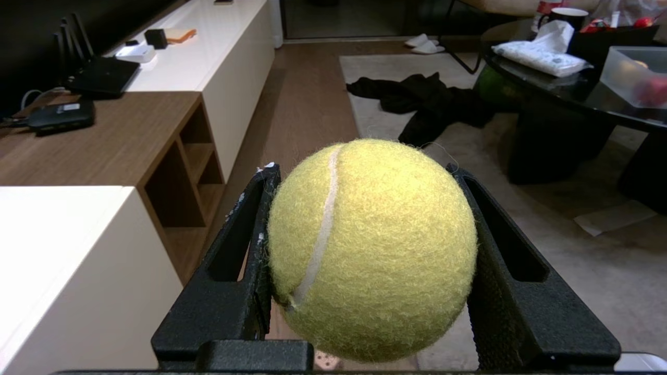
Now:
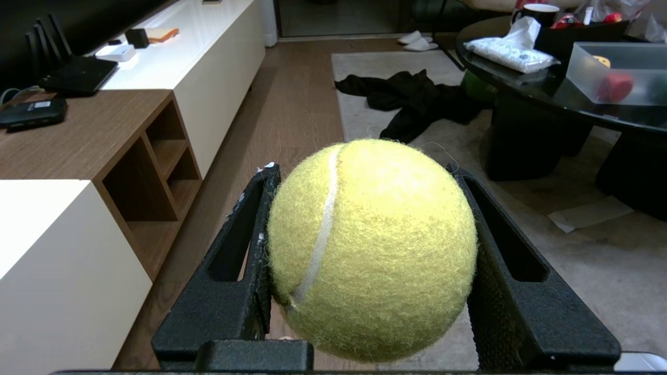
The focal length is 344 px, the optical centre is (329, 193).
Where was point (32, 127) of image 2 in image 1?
[62, 130]
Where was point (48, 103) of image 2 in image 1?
[77, 105]
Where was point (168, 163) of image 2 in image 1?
[197, 167]
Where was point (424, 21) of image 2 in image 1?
[430, 24]
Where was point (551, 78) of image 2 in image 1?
[583, 82]
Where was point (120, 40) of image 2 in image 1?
[137, 41]
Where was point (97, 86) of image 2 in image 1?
[122, 88]
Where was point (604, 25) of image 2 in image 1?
[636, 29]
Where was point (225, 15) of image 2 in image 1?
[236, 17]
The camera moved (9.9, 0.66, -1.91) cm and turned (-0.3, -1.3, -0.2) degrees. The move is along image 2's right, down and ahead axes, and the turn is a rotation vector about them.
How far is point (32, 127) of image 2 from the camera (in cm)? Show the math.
In image 1: (62, 130)
Lens distortion: small
With the camera's turn undone = (62, 130) rotated by (0.3, 1.3, 0.2) degrees = (74, 128)
Parallax in x = 74 - 32 = 42 px
Pixels from centre = 74 - 329 = -255 px
Depth = (focal length * move right - pixels from centre * move ahead) / parallax = (344 * 9.9 - (-255) * (-1.91)) / 42 = (3405.6 - 487.05) / 42 = 2918.55 / 42 = 69.5 cm
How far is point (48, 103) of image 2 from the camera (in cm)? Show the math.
In image 1: (77, 105)
Lens distortion: small
With the camera's turn undone = (77, 105) rotated by (0.3, 1.3, 0.2) degrees = (89, 104)
Parallax in x = 89 - 48 = 41 px
Pixels from centre = 89 - 329 = -240 px
Depth = (focal length * move right - pixels from centre * move ahead) / parallax = (344 * 9.9 - (-240) * (-1.91)) / 41 = (3405.6 - 458.4) / 41 = 2947.2 / 41 = 71.9 cm
